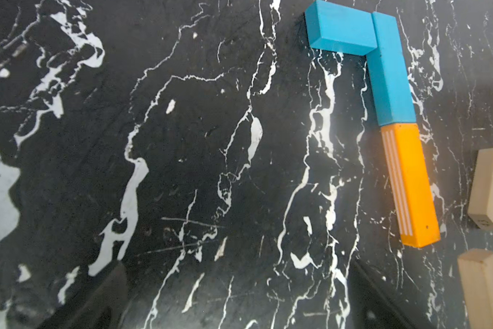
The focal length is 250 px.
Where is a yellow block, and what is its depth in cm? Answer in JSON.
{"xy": [419, 231], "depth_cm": 18.2}
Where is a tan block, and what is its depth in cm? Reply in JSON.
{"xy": [485, 208], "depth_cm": 22.4}
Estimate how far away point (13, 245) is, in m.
0.102
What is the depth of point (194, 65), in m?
0.150
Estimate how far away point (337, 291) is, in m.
0.160
